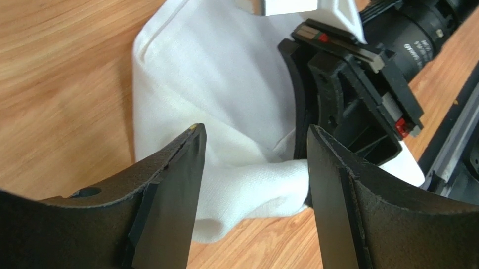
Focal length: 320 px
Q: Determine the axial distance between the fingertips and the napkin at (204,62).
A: 98 millimetres
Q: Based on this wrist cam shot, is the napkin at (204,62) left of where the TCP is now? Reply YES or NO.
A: YES
